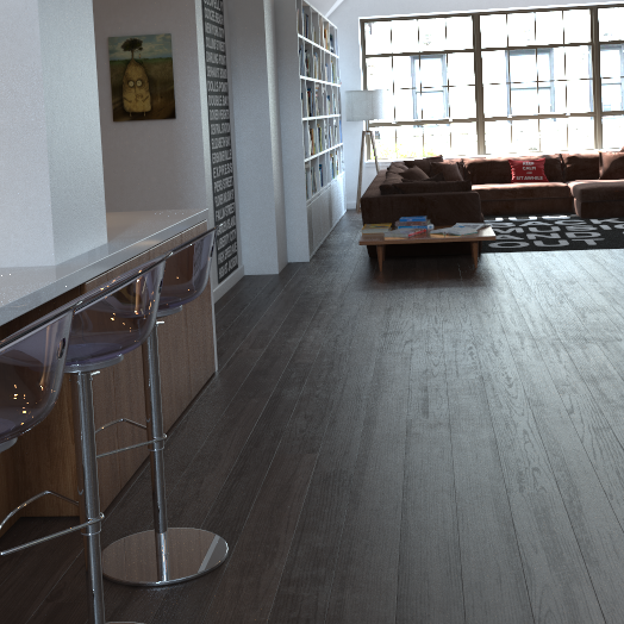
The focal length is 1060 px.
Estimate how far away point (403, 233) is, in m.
8.80
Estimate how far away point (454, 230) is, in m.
8.75
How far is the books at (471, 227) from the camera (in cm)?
909.4
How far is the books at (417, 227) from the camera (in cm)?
921.1
